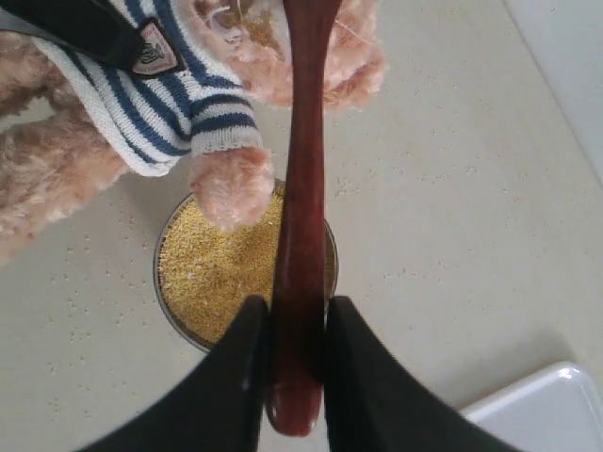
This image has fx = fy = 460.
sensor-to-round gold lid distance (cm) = 36
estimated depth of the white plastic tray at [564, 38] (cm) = 49
